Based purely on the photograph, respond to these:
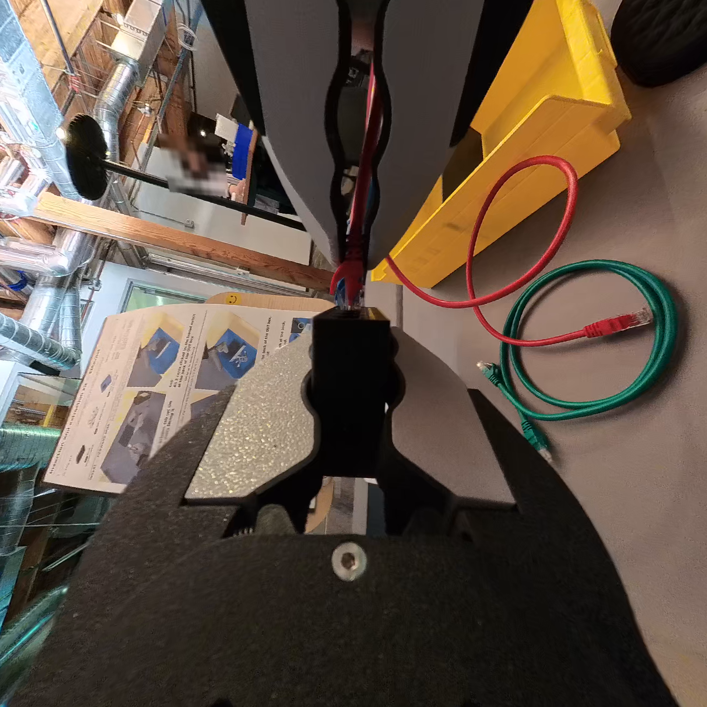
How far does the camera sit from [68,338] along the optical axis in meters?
2.863

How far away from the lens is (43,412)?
3189 mm

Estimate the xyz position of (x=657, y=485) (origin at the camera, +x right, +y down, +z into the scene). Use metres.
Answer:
(0.202, 0.088, 0.197)

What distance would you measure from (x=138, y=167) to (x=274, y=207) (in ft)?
10.291

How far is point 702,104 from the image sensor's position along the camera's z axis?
21.1cm

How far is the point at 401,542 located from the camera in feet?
0.171

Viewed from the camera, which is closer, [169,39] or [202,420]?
[202,420]

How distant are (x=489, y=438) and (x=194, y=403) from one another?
1.433ft

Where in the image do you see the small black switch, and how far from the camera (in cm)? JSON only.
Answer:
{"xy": [350, 382], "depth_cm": 9.2}

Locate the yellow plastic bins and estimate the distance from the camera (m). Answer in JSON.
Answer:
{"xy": [508, 140], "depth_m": 0.243}

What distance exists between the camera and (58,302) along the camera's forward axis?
2817 millimetres

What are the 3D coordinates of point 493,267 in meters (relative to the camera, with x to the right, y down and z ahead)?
(0.174, -0.107, 0.369)

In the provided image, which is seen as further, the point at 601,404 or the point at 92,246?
the point at 92,246

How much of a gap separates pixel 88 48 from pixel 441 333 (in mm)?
5819

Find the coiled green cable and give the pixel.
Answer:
[666, 324]

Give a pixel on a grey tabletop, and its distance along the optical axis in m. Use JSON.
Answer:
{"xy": [631, 535], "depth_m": 0.204}

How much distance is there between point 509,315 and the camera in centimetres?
32.5

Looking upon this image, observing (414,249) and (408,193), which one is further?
(414,249)

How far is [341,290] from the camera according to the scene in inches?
5.23

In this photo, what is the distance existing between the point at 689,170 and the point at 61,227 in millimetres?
4042

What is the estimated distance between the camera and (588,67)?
23.9 cm
